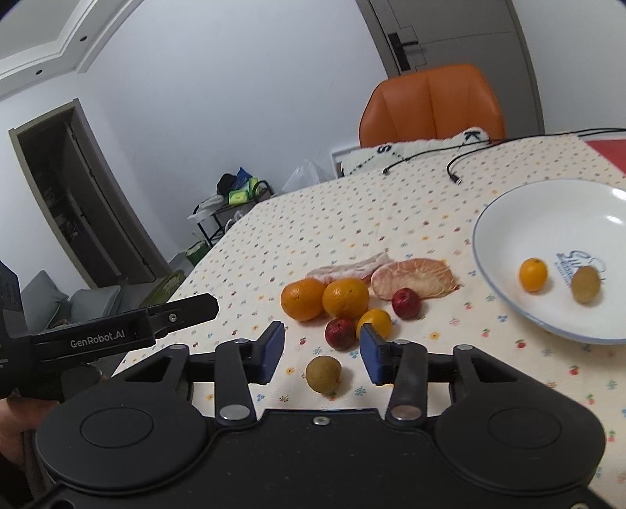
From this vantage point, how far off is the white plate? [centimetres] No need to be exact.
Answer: approximately 21 centimetres
